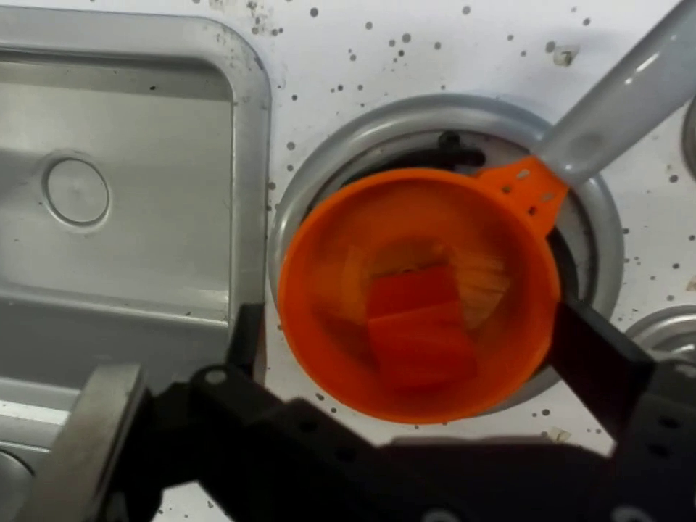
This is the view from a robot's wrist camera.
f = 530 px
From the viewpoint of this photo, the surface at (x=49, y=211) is 12.1 inches away.
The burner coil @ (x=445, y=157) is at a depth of 7.7 inches.
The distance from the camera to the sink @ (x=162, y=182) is 11.5 inches.
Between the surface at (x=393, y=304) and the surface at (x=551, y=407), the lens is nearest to the surface at (x=393, y=304).
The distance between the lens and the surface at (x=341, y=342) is 7.7 inches.
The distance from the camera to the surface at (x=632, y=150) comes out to 7.6 inches.
